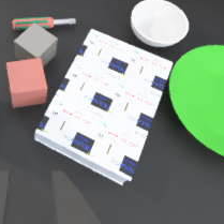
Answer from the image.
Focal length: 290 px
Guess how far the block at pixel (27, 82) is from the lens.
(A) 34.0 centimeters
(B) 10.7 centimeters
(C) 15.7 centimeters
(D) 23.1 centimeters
(A)
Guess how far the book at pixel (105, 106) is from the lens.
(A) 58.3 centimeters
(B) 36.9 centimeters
(B)
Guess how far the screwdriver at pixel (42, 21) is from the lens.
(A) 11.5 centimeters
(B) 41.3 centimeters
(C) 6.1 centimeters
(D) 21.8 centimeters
(B)
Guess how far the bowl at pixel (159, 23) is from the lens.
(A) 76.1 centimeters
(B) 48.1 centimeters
(B)
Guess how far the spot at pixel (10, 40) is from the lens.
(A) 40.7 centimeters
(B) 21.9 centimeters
(A)
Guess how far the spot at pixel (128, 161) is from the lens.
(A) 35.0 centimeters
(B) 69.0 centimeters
(A)
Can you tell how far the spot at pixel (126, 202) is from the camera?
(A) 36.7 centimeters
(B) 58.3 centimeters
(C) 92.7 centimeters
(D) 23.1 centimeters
(A)
